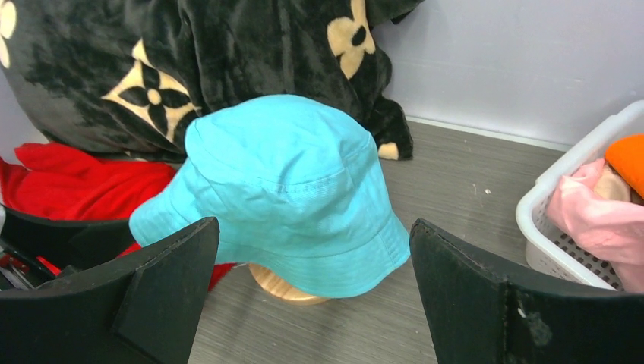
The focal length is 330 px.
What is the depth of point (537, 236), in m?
0.305
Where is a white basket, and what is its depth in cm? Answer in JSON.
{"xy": [557, 258], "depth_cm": 29.1}
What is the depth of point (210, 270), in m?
0.141
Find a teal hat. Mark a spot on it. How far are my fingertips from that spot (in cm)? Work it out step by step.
Where the fingertips would meet: at (311, 225), depth ≈ 14.9 cm
Teal hat: at (280, 172), depth ≈ 23.4 cm
Ahead = object depth - fingertip depth = 23.4 - 14.9 = 8.5 cm
Right of the fingertips ≈ -2.3 cm
Down from the fingertips ≈ -2.8 cm
Straight-line distance = √(ahead² + right² + down²) = √(8.5² + (-2.3)² + (-2.8)²) = 9.2 cm
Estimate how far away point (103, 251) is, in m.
0.294
